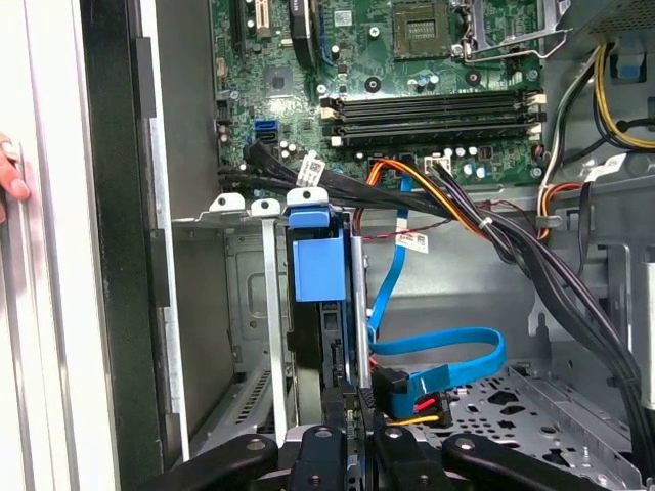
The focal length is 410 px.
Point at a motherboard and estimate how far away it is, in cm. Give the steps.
Location: (346, 82)
Edge pixels: (216, 92), (539, 92)
Size in the image = 539 - 216 = 323 px
Actual size ≈ 23.9 cm
Distance = focal length * actual size / size in the image = 410 * 23.9 / 323 = 30.3 cm
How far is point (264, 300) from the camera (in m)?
0.331
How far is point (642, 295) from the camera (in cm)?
16.6
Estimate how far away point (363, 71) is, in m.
0.307
